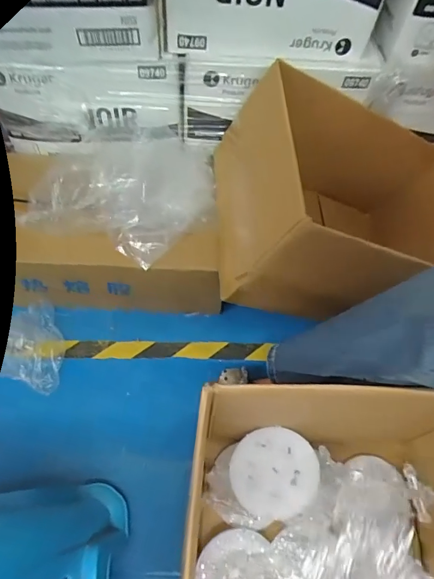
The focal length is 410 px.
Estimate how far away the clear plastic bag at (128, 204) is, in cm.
80.2
